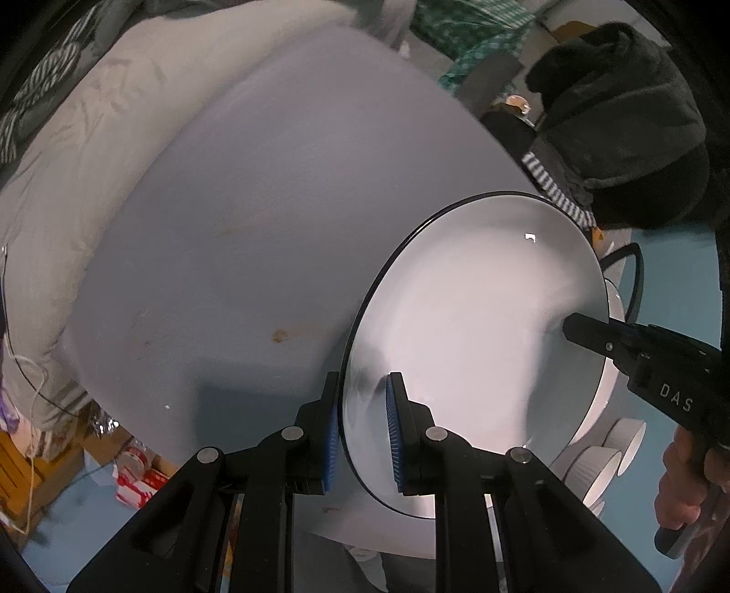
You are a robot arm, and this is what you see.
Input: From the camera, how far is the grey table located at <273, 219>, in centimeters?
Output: Around 16 cm.
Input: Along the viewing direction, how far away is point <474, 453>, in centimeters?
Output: Around 7 cm.
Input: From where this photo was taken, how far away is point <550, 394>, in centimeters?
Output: Around 15 cm.
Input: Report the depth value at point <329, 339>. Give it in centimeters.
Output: Around 18 cm.
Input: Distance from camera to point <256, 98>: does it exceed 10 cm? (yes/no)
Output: Yes.
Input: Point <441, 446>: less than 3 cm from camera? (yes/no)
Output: No.
